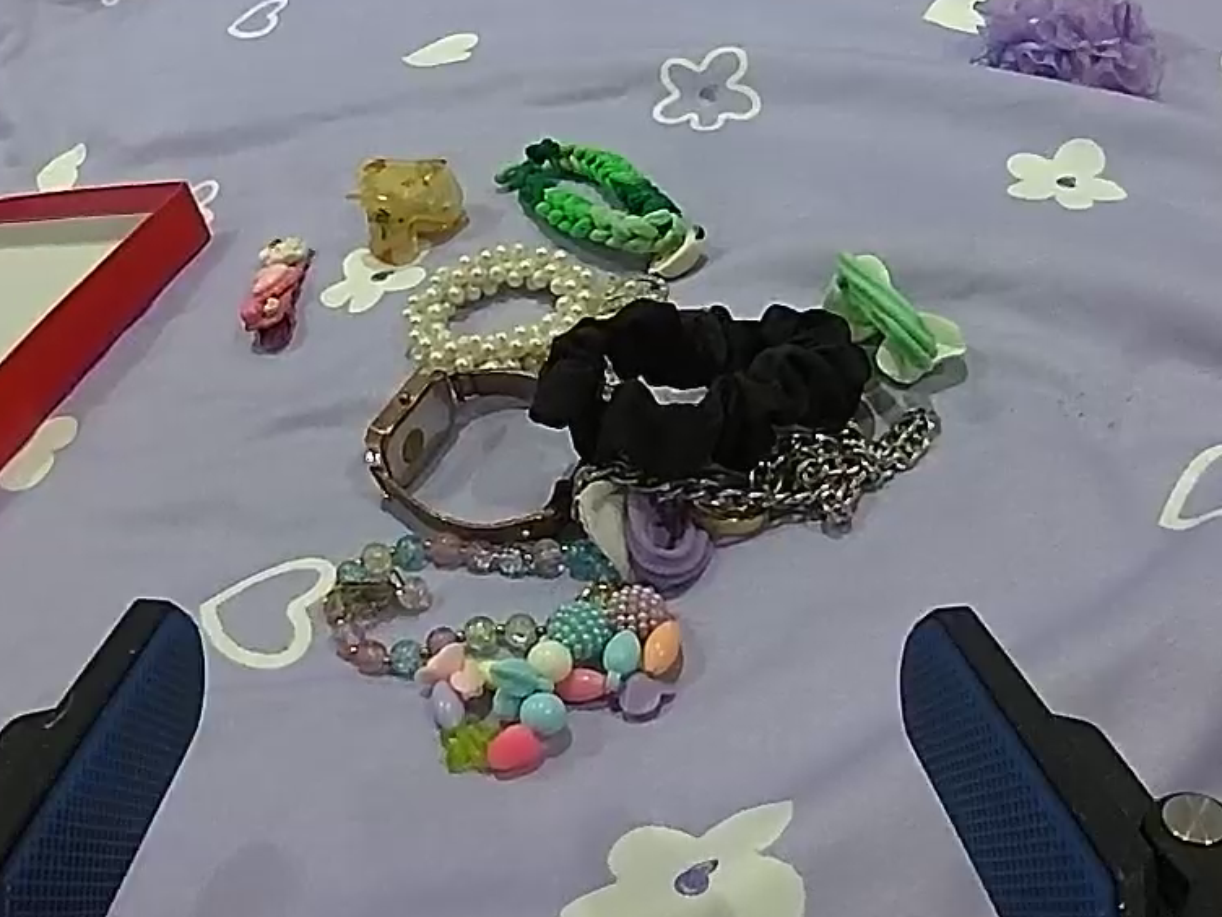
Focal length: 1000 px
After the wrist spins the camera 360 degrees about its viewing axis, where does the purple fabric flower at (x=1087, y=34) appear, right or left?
right
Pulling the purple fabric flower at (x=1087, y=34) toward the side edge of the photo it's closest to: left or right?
right
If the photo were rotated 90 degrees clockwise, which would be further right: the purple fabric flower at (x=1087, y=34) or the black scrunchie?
the purple fabric flower
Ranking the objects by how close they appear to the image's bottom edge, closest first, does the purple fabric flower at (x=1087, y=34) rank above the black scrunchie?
no
